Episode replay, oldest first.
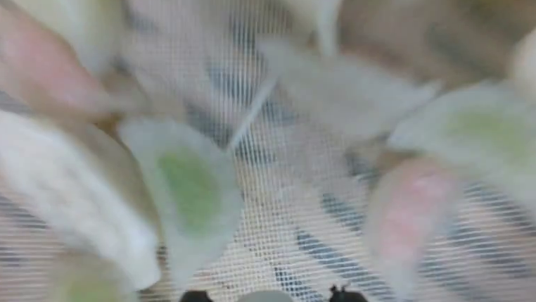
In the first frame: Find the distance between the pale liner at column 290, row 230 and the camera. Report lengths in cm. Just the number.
18.9
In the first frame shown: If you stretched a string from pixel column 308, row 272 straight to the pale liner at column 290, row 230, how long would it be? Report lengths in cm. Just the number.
1.4
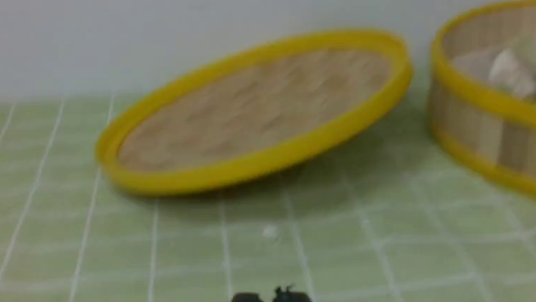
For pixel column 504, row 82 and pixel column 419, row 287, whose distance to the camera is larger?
pixel column 504, row 82
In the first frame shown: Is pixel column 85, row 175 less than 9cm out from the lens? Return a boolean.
false
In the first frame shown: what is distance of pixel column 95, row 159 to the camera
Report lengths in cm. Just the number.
17.4
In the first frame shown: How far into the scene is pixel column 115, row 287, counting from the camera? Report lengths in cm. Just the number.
18.0
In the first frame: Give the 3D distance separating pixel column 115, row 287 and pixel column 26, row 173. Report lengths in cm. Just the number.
4.2
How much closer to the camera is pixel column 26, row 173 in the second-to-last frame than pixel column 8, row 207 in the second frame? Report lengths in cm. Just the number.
28.7
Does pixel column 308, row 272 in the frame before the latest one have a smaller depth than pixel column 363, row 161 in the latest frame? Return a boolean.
true
